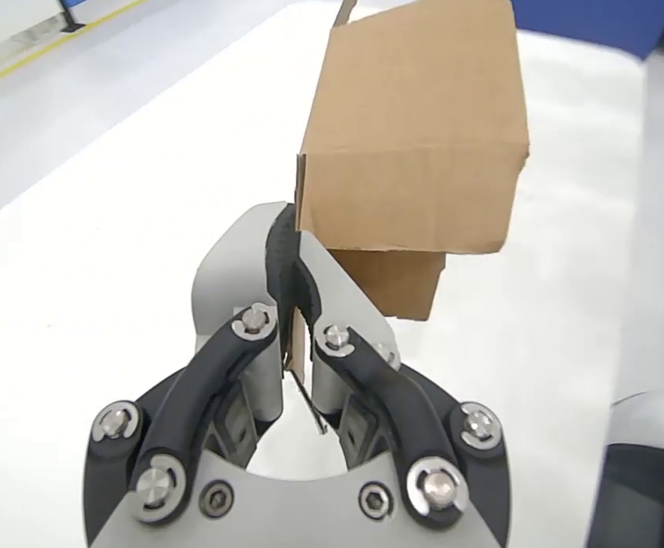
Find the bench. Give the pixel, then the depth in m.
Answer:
(44,287), 0.320 m

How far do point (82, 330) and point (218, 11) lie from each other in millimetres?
2750

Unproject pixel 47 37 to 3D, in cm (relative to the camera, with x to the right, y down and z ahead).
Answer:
(-191.0, -158.5, 213.3)

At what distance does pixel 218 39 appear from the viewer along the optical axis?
2.04 meters

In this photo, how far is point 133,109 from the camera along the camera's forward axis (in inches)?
64.67

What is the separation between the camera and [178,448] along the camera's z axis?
66mm

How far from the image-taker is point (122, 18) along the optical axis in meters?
2.27

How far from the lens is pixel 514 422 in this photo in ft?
0.86

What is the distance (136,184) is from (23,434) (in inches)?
10.29

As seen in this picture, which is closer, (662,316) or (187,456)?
(187,456)

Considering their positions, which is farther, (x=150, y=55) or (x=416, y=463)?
(x=150, y=55)

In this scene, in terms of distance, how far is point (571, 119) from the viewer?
1.441 ft

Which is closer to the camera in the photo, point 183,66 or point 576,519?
point 576,519

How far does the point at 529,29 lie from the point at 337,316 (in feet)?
5.17

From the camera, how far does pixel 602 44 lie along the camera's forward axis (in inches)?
46.22

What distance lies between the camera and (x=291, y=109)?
46.6 centimetres

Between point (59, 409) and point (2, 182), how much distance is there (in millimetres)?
1663

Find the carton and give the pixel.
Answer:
(418, 130)

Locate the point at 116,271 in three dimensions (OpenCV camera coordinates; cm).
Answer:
(-20.0, -0.1, 32.9)
